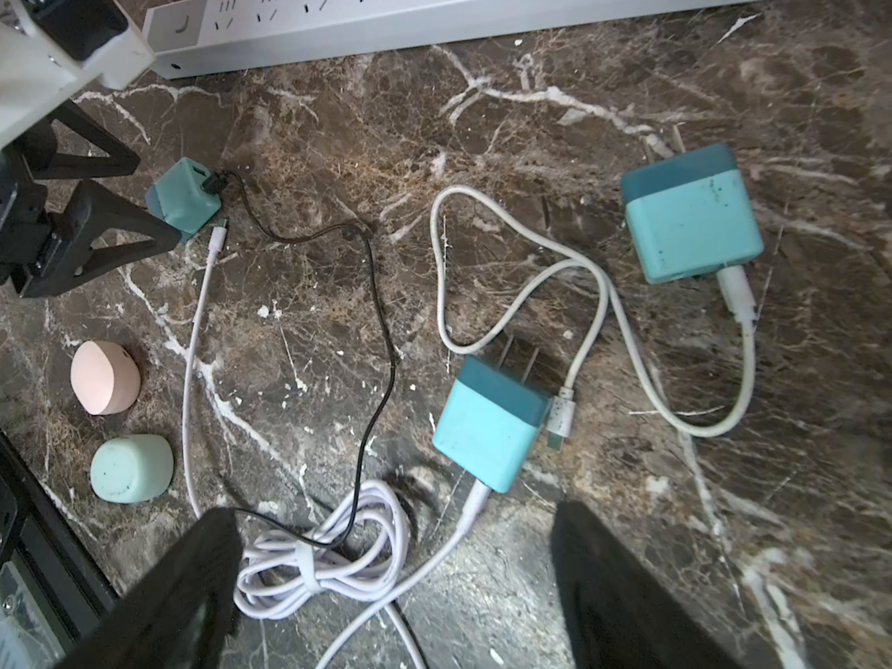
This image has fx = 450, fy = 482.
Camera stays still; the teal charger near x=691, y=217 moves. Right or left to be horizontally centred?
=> left
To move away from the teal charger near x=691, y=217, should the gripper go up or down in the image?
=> down
